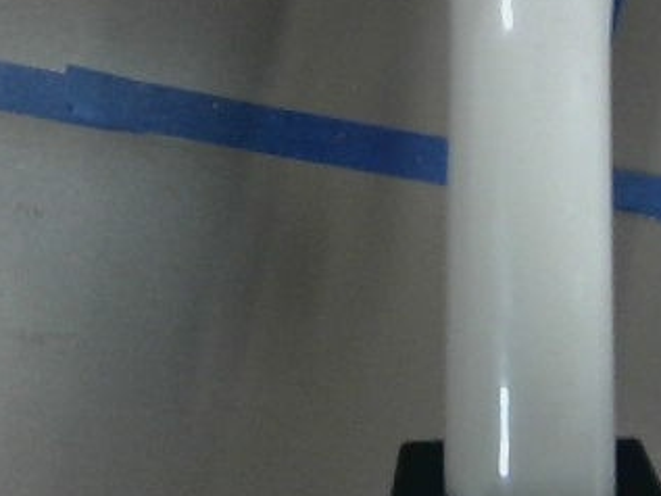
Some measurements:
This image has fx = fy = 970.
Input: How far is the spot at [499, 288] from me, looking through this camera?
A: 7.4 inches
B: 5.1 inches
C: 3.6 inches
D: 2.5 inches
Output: B
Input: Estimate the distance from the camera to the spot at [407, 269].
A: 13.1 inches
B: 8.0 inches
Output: B
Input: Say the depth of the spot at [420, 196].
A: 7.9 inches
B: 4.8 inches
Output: A
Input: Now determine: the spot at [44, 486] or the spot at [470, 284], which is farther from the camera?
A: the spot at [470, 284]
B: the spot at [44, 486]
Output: B
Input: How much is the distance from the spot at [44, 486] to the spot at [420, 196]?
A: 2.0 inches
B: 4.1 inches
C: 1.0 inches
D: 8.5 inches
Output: B
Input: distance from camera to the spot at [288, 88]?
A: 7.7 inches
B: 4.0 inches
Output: A
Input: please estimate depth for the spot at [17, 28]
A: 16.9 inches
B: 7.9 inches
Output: B
